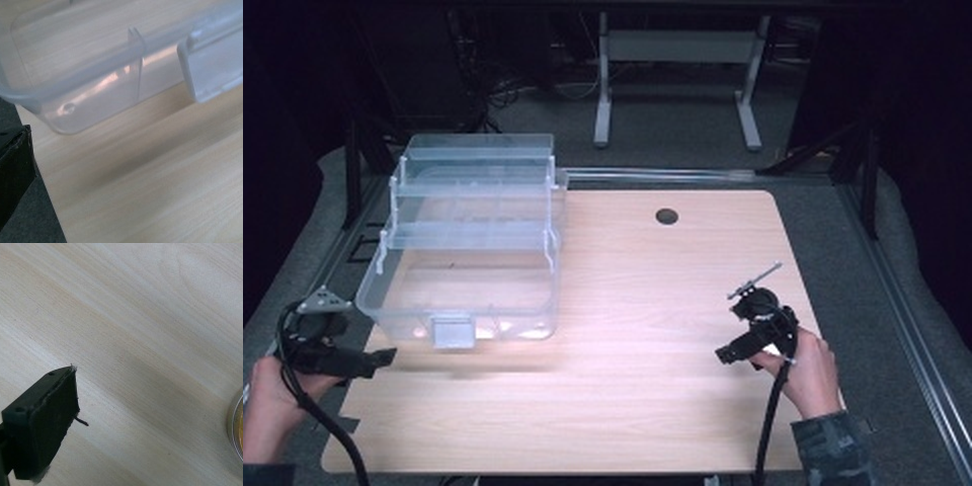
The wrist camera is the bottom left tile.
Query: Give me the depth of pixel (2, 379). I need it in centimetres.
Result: 17
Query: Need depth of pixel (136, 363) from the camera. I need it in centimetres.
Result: 16
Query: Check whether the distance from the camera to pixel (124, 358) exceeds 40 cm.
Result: no
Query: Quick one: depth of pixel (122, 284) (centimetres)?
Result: 16
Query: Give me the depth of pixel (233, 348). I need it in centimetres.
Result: 15
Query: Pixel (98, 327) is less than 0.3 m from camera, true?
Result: yes
